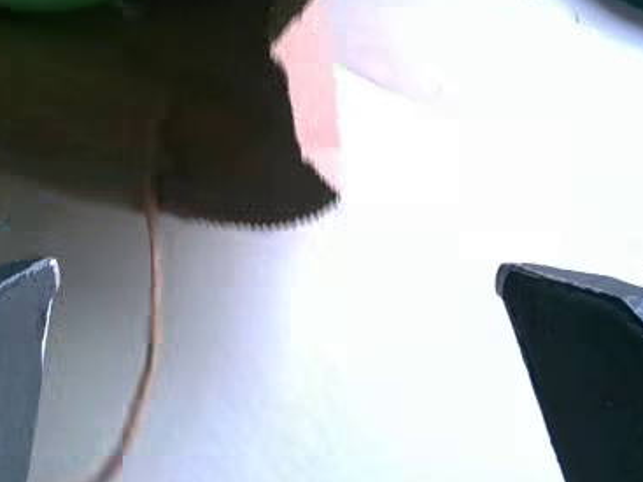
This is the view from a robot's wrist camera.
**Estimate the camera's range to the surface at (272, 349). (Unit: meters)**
Roughly 0.217 m from the viewpoint.

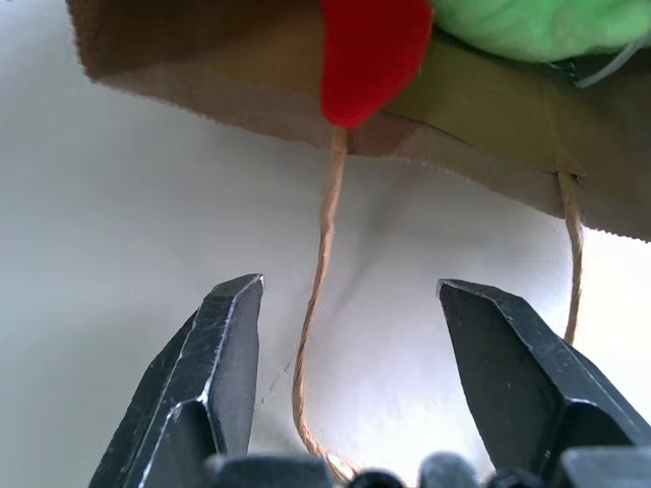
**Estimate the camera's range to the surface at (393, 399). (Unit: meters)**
Roughly 0.125 m from the viewpoint.

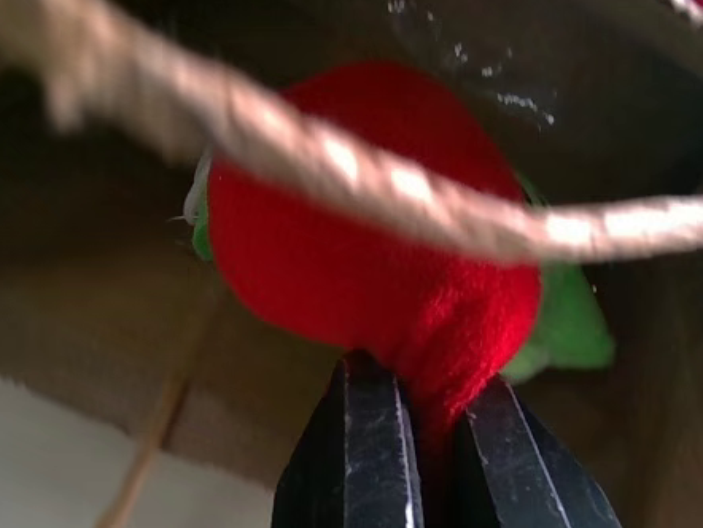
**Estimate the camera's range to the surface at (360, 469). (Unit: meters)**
Roughly 0.061 m from the viewpoint.

